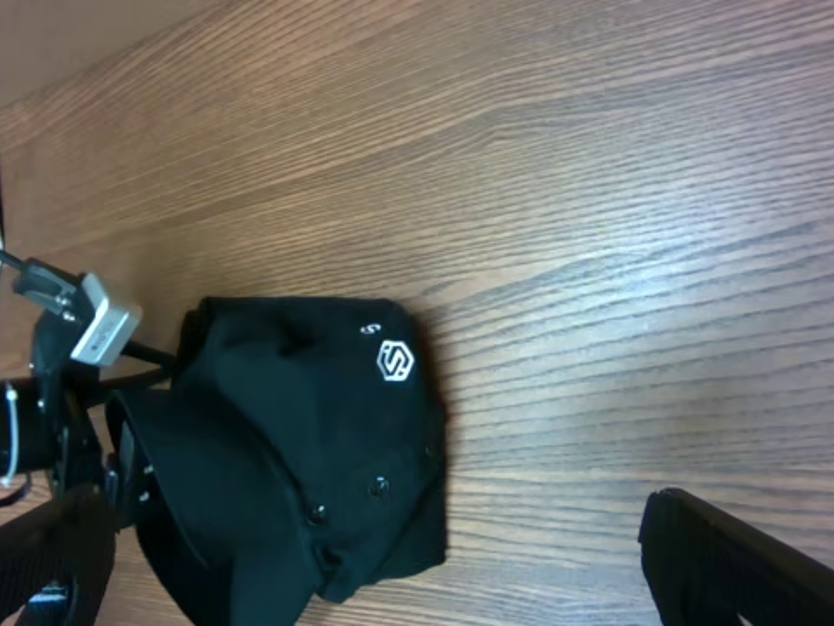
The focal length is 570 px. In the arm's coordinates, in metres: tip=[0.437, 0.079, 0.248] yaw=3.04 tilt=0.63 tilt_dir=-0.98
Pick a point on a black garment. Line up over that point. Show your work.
Black garment: pixel (291, 433)
Spot straight below the gripper: (563, 388)
Gap right in the image: about -0.142 m
Gap up in the image: about -0.028 m
Image right, in the arm's axes = (cos(yaw), sin(yaw)) = (cos(3.04), sin(3.04)) = (-0.995, 0.101)
Image up, in the arm's axes = (-sin(yaw), cos(yaw)) = (-0.101, -0.995)
Move = gap right * image right + gap up * image up = -0.142 * (-0.995, 0.101) + (-0.028) * (-0.101, -0.995) = (0.144, 0.014) m
New position = tip + move = (0.437, 0.079) + (0.144, 0.014) = (0.581, 0.093) m
Distance to move = sqrt(0.144^2 + 0.014^2) = 0.145 m
Lined up to begin with (within 0.02 m)? 0.145 >= 0.02, so no
